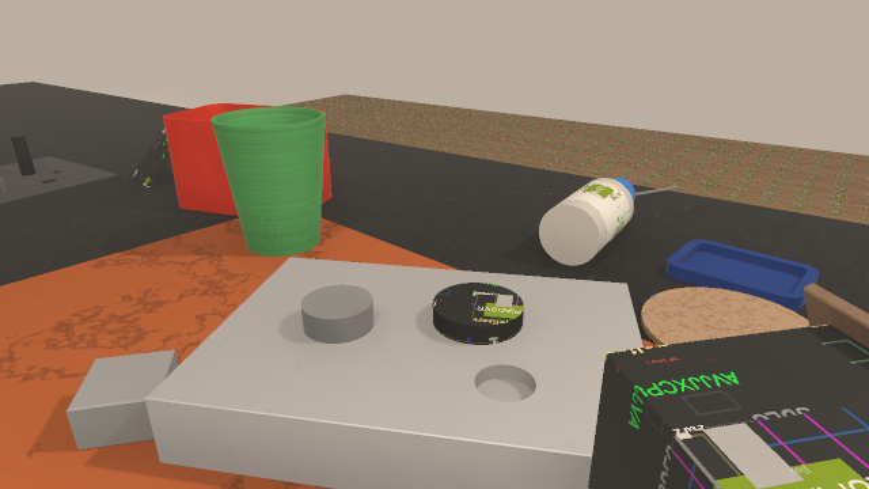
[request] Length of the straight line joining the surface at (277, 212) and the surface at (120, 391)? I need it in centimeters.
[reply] 20
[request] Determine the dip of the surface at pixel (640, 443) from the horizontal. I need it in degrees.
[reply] 90
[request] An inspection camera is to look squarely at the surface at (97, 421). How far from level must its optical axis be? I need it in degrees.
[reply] 0
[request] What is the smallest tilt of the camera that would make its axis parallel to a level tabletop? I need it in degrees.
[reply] 23
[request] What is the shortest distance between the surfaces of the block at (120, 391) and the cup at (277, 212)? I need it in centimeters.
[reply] 16
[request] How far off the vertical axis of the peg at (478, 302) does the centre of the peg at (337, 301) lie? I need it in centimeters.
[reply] 7
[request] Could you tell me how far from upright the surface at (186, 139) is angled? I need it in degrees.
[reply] 0
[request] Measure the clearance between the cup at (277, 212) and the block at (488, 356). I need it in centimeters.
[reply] 8
